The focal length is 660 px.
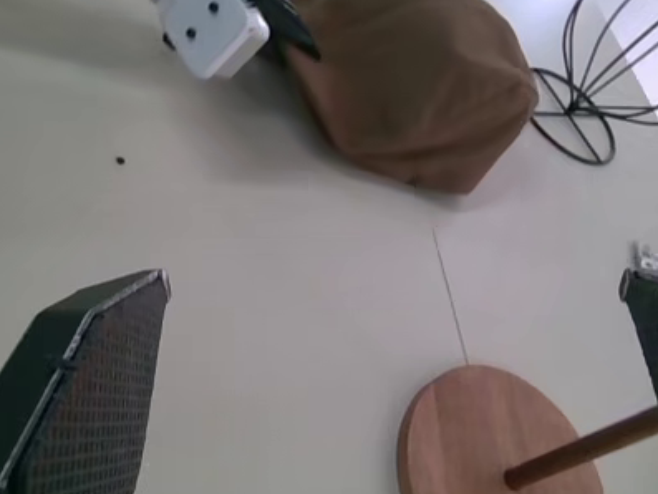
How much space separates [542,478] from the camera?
35.7 cm

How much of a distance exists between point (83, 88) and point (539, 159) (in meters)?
0.413

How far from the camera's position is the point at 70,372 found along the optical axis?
6.7cm

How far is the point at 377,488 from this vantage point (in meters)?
0.344

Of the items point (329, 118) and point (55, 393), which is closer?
point (55, 393)

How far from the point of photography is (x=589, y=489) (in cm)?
40.2

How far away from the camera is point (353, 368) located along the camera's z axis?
0.379 metres

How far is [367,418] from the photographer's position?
366 mm

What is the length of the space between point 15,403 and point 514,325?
43.9cm

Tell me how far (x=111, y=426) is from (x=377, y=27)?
0.423m

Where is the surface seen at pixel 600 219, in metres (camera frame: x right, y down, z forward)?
(0.250, -0.025, 0.611)

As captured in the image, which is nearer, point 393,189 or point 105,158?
point 105,158

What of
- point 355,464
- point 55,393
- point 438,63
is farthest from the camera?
point 438,63

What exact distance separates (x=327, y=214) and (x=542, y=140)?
0.990 ft

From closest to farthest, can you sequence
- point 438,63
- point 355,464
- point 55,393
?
point 55,393, point 355,464, point 438,63

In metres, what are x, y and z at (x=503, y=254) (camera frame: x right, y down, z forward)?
(0.133, 0.006, 0.508)

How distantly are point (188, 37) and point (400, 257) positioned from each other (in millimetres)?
199

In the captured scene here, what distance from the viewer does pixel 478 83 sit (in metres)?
0.453

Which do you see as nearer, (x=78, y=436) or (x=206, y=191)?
(x=78, y=436)

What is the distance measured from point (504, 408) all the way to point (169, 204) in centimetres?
23.6

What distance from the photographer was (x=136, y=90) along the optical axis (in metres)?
0.413

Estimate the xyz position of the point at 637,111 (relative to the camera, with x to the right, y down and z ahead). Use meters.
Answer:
(0.357, -0.157, 0.770)

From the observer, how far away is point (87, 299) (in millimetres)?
81
